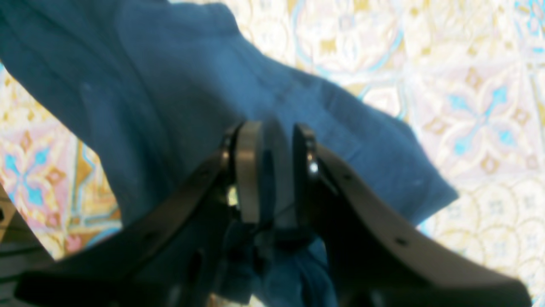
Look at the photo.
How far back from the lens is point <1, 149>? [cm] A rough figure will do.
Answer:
I'd estimate 19 cm.
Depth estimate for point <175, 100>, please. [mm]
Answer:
Roughly 164 mm.
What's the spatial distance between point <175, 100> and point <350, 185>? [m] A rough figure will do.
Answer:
0.14 m or so.
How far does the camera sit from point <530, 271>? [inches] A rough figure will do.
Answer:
It's about 6 in away.
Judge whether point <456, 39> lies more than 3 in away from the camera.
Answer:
yes
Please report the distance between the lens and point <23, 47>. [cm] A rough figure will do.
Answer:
About 18 cm from the camera.
